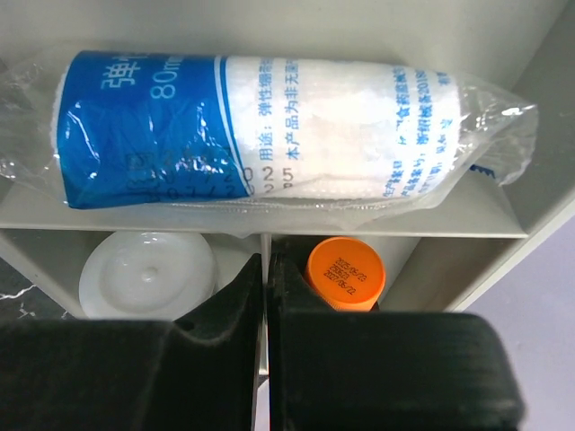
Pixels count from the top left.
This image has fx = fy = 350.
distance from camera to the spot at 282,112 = 9.7cm
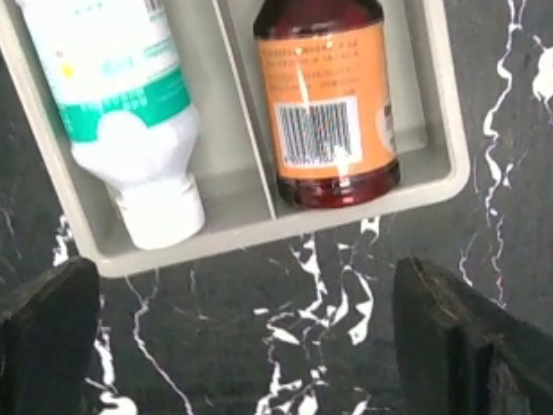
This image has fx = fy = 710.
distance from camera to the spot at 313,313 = 31.1cm
